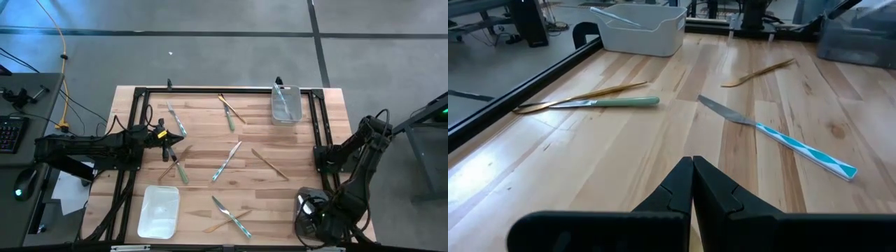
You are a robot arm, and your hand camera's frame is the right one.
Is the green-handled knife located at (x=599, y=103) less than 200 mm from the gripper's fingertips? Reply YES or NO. NO
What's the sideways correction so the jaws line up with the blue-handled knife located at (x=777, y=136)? 124 mm to the right
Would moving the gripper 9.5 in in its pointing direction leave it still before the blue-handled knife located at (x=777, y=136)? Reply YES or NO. NO
